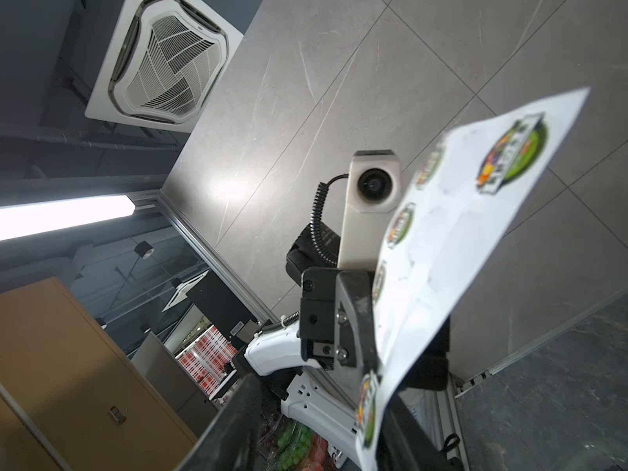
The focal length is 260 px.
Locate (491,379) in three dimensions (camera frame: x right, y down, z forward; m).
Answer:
(0.374, 0.282, 0.545)

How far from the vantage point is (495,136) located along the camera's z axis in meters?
0.073

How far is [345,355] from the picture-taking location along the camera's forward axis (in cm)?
15.7

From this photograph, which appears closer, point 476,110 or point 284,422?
point 476,110

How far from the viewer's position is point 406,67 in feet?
1.801

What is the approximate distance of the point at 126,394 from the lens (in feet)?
6.137

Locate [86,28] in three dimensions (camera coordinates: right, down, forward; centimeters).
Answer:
(-133.7, -114.1, 157.9)

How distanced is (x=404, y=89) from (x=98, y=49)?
1953 mm

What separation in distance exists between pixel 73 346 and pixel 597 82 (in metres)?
2.721

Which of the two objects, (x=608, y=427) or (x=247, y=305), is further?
(x=247, y=305)

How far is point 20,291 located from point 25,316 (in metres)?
0.183

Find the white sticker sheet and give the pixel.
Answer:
(445, 253)

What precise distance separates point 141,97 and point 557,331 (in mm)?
2254

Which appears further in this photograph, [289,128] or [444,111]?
[289,128]

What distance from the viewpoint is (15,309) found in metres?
1.725

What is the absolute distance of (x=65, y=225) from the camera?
22.02 inches

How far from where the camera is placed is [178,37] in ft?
5.449

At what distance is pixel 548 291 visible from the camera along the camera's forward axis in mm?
559
